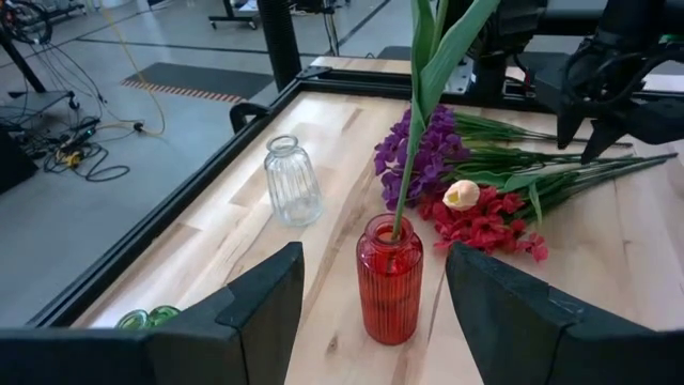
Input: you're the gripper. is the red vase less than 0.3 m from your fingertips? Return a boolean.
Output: true
